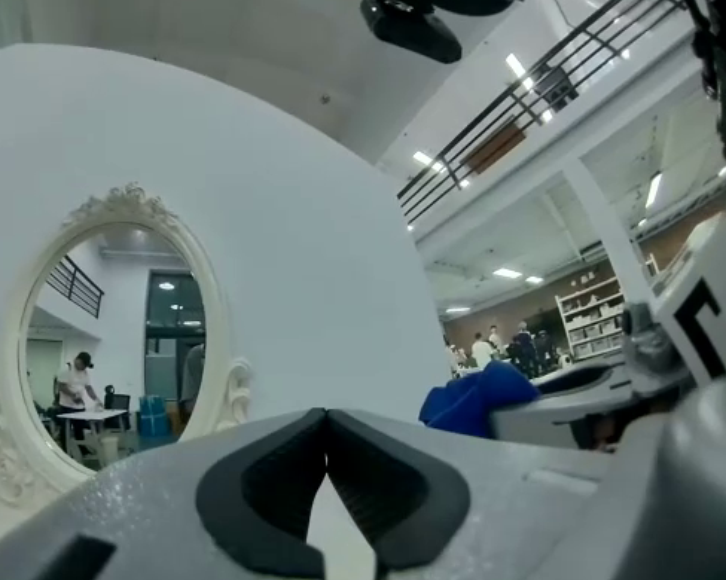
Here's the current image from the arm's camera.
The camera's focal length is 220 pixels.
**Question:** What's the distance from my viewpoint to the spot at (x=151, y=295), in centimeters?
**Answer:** 36.8 cm

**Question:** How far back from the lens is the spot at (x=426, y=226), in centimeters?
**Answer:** 316.1 cm

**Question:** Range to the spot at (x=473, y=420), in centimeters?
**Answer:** 15.1 cm

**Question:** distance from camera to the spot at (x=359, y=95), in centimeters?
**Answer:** 345.7 cm

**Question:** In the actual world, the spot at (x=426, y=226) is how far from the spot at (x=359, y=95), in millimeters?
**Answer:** 2853 mm

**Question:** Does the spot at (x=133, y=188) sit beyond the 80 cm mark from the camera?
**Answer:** Nope

